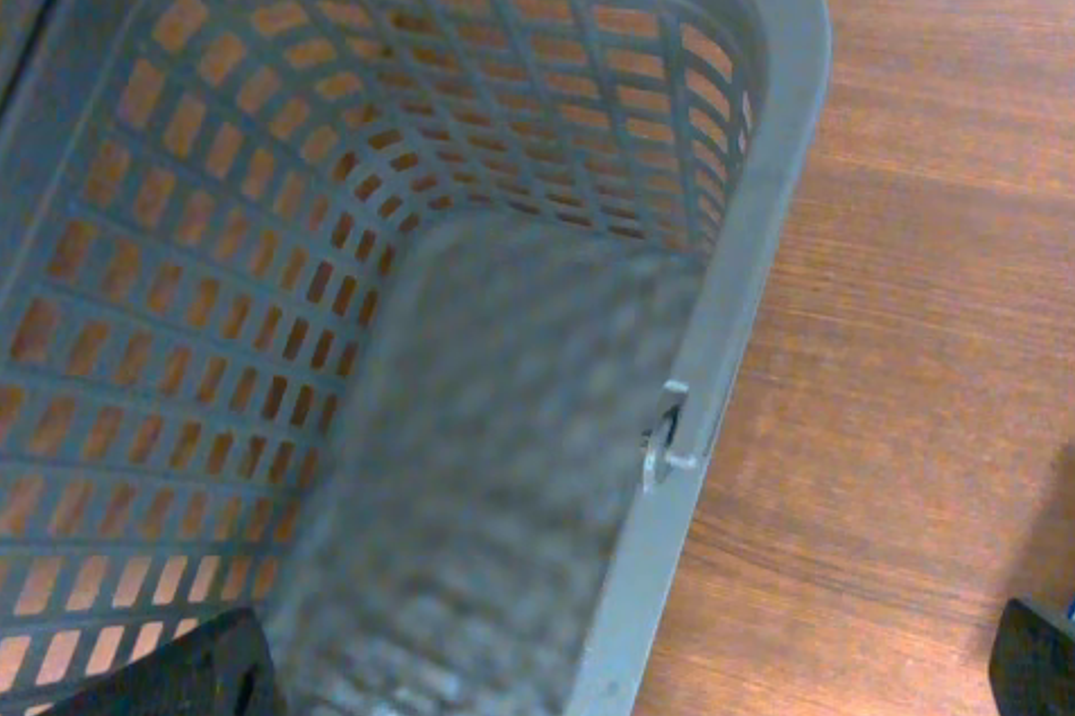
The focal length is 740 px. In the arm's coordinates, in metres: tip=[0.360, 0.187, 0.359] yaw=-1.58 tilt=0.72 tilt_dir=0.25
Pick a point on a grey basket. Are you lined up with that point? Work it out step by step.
Grey basket: pixel (351, 224)
Where the gripper would land, going straight down: (761, 579)
Gap right in the picture ≈ -0.242 m
Gap up in the picture ≈ 0.212 m
Picture right, in the arm's axes = (cos(yaw), sin(yaw)) = (cos(-1.58), sin(-1.58)) = (-0.009, -1.000)
Picture up, in the arm's axes = (-sin(yaw), cos(yaw)) = (1.000, -0.009)
Move = gap right · picture right + gap up · picture up = -0.242 · (-0.009, -1.000) + 0.212 · (1.000, -0.009) = (0.214, 0.240) m
New position = tip + move = (0.360, 0.187) + (0.214, 0.240) = (0.574, 0.427) m
Length of the move = √(0.214² + 0.240²) = 0.322 m
Lined up (within 0.02 m)? 0.322 ≥ 0.02, so no
